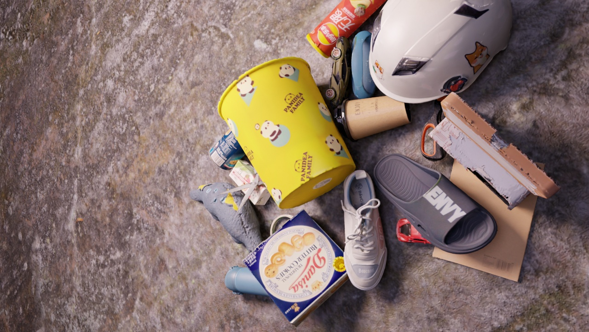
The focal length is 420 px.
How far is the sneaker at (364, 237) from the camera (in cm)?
84.6
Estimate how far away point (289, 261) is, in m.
0.894
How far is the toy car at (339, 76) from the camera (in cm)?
92.1
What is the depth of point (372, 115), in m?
0.828
